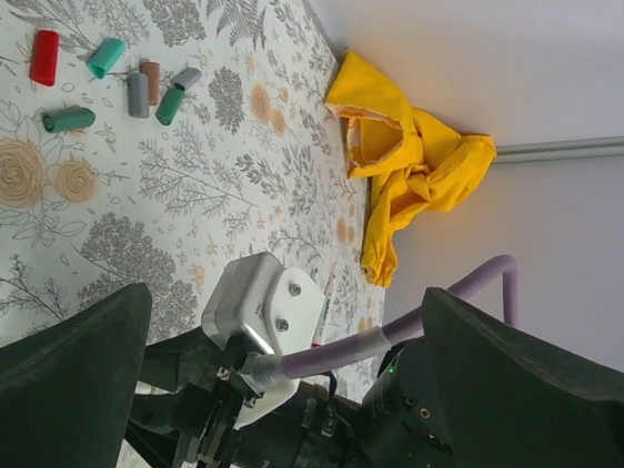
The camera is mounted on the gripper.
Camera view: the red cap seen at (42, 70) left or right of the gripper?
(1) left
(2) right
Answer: 1
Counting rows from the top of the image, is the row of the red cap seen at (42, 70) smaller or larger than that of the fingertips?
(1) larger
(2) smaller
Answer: 2
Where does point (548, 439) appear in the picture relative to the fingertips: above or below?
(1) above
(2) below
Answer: 2
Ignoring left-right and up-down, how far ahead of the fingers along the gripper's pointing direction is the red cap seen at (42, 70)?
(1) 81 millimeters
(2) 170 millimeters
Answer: 2
